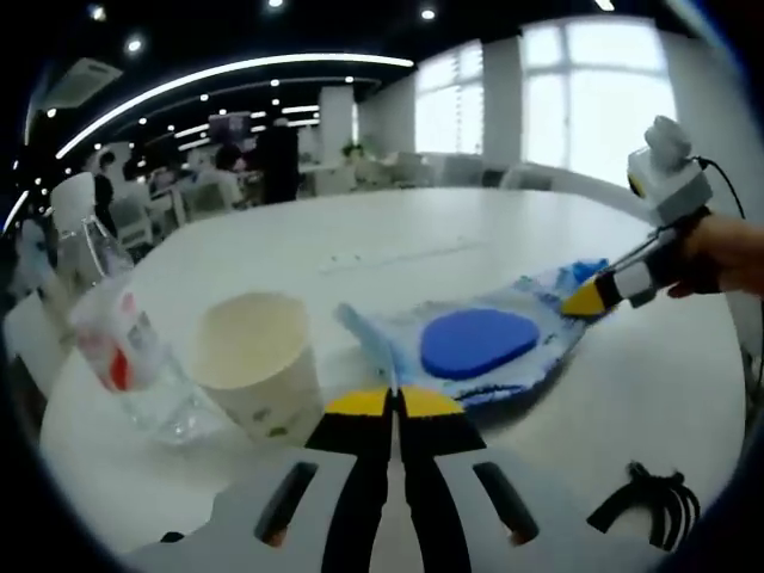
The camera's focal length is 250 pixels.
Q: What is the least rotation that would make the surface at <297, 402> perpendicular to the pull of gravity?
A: ~85 degrees
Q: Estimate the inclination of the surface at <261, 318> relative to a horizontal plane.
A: ~28 degrees
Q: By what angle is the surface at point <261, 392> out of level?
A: ~86 degrees
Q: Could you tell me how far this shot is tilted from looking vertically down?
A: ~60 degrees
